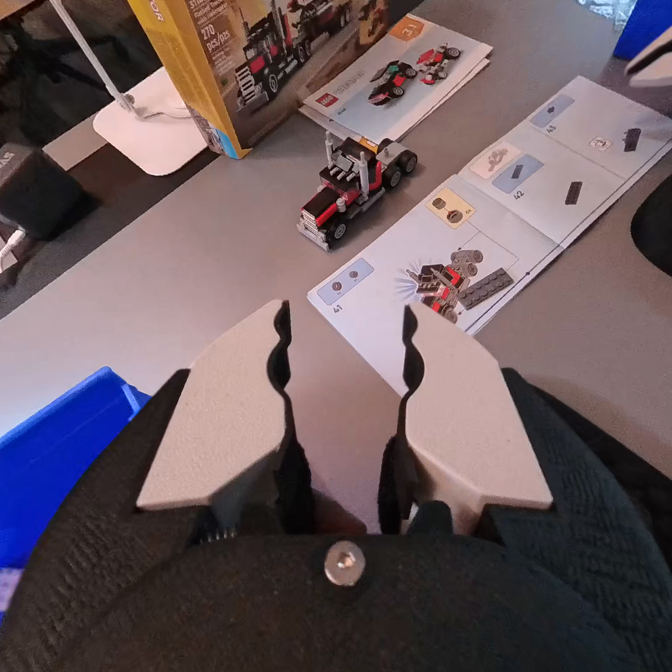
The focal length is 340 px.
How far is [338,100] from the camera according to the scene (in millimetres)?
390

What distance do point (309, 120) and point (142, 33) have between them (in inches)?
84.19

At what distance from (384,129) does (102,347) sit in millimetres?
361

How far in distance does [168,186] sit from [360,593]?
1.430 ft

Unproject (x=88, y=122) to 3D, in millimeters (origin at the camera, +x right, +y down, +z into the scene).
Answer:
(-315, -274, 440)

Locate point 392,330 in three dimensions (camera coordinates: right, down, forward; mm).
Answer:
(49, -5, 288)

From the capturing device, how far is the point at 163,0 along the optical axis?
24.9cm

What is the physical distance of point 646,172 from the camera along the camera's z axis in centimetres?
30.6

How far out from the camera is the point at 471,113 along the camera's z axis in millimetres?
361

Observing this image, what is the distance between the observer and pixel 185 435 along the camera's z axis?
0.075 metres

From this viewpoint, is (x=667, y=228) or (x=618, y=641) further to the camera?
(x=667, y=228)

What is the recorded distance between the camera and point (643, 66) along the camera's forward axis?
27.4 cm

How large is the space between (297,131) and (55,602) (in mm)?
433

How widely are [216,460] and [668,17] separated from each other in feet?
1.791

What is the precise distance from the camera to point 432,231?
0.316 m

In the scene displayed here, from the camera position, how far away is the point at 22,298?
0.353 metres

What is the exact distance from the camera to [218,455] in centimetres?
7.1

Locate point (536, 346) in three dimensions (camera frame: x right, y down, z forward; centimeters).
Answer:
(16.2, 0.8, 26.6)

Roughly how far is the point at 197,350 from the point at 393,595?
0.292 metres

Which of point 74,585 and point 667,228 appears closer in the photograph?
point 74,585
